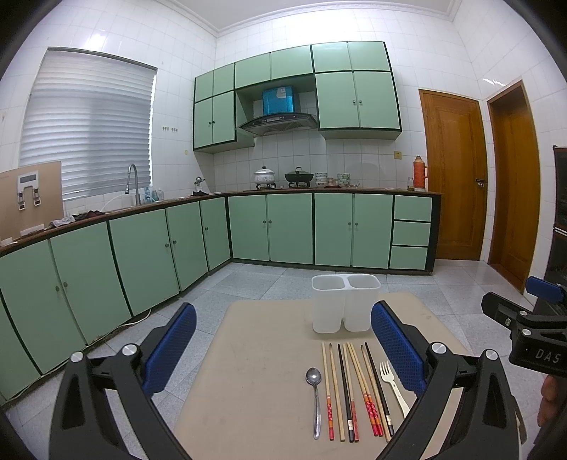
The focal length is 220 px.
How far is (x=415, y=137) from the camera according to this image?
1.90 metres

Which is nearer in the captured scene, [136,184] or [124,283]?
[124,283]

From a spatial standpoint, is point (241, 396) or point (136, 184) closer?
point (241, 396)

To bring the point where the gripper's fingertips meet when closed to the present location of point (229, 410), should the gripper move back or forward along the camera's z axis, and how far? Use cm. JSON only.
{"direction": "forward", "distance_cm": 13.9}

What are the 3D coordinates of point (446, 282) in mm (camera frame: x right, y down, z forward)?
(1501, 387, 1577)

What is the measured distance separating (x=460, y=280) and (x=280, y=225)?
1.91 metres

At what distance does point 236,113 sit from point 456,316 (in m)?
2.80

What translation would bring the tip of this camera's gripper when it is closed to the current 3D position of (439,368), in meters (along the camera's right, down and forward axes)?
(0.056, 0.011, -0.077)

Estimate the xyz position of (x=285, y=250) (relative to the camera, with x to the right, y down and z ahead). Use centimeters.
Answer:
(1.6, 9.3, 219.2)

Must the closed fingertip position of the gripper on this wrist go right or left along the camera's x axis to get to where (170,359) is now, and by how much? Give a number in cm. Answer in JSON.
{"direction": "left", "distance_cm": 5.1}

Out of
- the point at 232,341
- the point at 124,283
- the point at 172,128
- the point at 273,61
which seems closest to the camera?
the point at 232,341

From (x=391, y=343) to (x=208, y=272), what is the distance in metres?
2.24

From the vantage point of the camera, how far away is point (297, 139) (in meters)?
2.37

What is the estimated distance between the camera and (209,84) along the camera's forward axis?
2046 mm

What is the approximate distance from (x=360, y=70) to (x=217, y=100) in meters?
1.61

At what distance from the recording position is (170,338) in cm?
8.1

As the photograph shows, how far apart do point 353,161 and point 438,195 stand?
3.392 feet

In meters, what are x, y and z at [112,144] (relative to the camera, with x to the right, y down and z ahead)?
(-1.520, -0.855, 1.339)

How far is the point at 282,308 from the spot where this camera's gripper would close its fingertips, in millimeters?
485

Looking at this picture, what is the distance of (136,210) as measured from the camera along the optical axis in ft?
3.99

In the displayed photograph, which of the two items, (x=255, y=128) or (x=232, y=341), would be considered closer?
(x=232, y=341)

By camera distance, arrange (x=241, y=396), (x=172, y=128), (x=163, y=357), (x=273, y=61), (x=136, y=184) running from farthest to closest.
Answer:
(x=172, y=128)
(x=273, y=61)
(x=136, y=184)
(x=241, y=396)
(x=163, y=357)

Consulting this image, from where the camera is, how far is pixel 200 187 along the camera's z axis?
2.48 meters

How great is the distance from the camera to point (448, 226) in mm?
2015

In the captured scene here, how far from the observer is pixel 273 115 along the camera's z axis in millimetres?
1926

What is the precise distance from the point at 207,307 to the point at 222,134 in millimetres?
1829

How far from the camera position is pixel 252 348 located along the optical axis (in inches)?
16.94
